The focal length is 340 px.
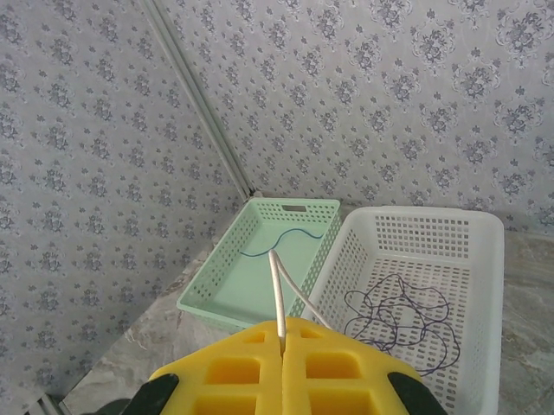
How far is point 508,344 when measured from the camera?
49.6 cm

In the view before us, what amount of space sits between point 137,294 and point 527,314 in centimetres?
83.6

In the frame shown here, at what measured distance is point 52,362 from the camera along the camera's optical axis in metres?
0.742

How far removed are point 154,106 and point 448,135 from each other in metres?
0.671

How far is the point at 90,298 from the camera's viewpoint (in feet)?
2.579

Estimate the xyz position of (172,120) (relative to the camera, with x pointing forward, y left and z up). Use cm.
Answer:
(88.3, 27.6, 22.9)

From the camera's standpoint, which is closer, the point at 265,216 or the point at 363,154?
the point at 363,154

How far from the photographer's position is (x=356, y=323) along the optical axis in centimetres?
59.9

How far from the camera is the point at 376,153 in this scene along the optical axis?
0.724 metres

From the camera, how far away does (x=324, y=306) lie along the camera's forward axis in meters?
0.564

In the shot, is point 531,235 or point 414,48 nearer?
point 414,48

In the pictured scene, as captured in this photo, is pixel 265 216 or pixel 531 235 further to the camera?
pixel 265 216

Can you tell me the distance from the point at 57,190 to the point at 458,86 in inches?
30.95

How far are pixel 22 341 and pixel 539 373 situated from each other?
3.009 feet

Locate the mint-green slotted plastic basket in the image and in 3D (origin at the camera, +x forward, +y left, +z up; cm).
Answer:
[260, 277], at (77.1, 4.1, -15.8)

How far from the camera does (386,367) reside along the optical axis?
0.212 feet

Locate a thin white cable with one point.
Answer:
[277, 293]

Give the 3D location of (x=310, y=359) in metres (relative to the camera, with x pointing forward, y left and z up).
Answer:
(0.070, -0.007, -0.032)

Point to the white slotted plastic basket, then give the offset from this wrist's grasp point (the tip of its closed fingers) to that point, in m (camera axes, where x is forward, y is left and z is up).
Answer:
(421, 226), offset (0.531, -0.264, 0.000)

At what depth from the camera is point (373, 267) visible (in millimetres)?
679
